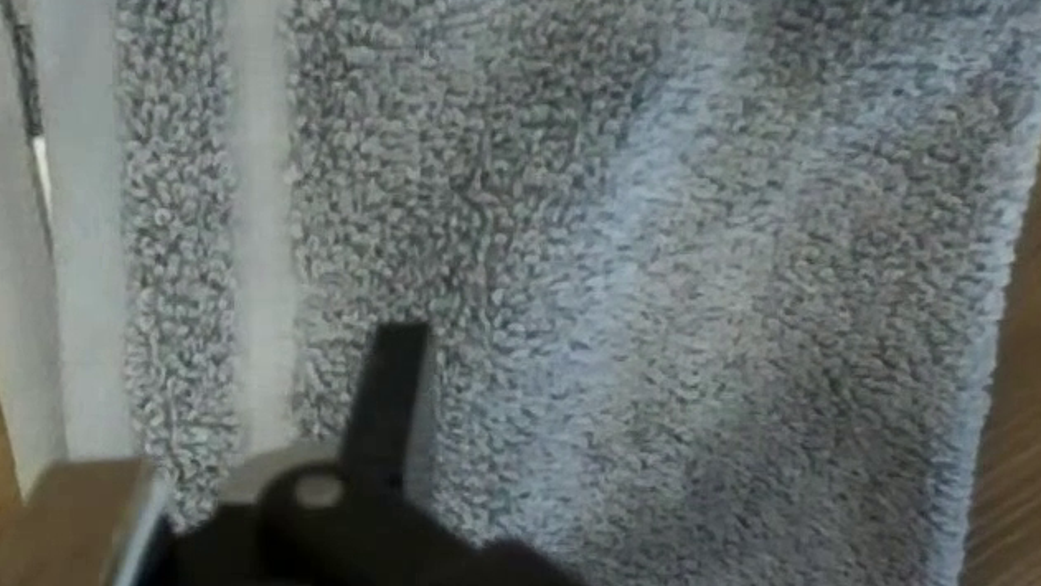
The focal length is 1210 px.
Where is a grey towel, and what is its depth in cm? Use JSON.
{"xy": [563, 182], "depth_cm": 20.1}
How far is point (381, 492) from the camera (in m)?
0.113
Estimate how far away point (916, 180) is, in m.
0.198
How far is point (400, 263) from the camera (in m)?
0.206
